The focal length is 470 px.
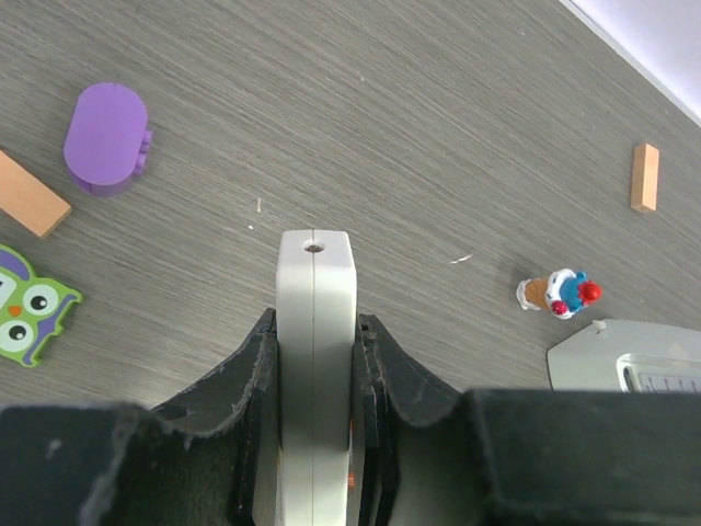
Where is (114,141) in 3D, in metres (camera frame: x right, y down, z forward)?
(-0.139, -0.071, 0.272)

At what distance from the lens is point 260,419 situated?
8.2cm

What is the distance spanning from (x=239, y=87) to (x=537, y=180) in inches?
11.94

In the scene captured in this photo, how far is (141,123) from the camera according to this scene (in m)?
0.280

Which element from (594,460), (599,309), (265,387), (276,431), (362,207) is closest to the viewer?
(594,460)

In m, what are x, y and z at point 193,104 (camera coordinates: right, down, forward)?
(-0.111, -0.111, 0.328)

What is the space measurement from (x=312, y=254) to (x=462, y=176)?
0.335 metres

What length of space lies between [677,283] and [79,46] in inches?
25.41

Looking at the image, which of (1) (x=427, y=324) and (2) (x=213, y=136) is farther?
(1) (x=427, y=324)

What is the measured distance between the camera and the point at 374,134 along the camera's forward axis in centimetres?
39.5

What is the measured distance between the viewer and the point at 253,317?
33.1 centimetres

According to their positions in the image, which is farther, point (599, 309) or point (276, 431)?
point (599, 309)

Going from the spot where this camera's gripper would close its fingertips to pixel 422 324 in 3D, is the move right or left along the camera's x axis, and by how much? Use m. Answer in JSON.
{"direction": "right", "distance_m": 0.068}

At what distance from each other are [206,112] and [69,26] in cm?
9.8

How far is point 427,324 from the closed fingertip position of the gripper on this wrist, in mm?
262

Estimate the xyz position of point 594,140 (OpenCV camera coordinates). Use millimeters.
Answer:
(268, -134, 527)

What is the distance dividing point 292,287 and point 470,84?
39.7 centimetres

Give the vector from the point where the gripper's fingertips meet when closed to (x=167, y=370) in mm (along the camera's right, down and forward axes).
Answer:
(-110, 51, 152)

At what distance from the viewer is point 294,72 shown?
36.7 centimetres

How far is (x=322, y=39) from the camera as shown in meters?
0.383

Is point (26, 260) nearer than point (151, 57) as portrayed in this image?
Yes

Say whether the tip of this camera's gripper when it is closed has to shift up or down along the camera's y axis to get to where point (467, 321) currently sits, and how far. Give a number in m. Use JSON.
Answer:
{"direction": "down", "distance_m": 0.033}

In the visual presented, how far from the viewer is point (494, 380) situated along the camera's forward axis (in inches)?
16.73

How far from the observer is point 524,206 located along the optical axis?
466 mm

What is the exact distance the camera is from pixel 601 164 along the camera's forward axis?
0.529 m

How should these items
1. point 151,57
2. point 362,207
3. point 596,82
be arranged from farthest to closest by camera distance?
1. point 596,82
2. point 362,207
3. point 151,57

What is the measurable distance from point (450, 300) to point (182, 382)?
229mm
